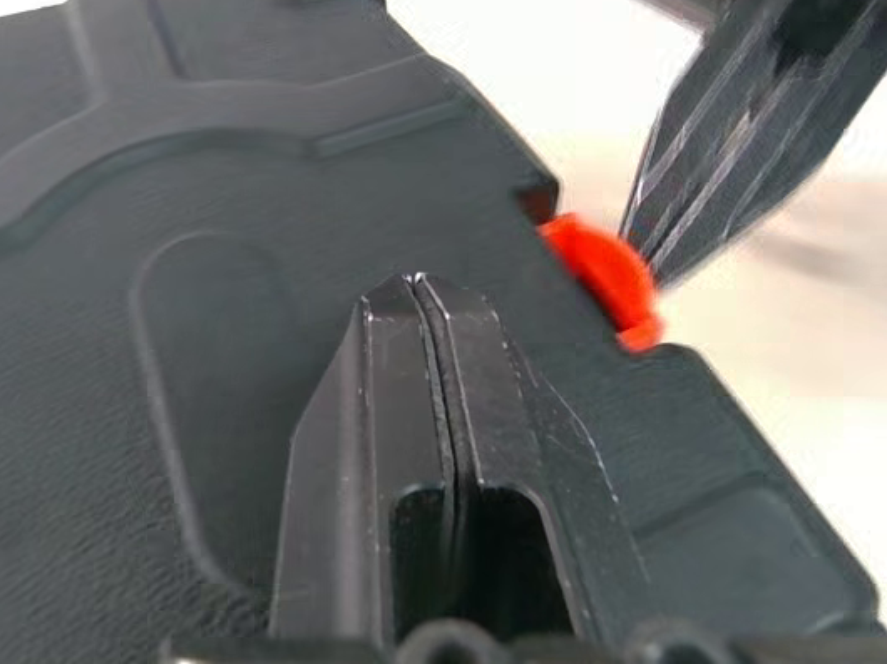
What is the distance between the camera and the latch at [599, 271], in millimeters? Around 116 millimeters.
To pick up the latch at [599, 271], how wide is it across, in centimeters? The latch at [599, 271]: about 1.1 centimeters.
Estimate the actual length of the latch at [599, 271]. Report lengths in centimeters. I make the latch at [599, 271] about 2.9 centimeters.
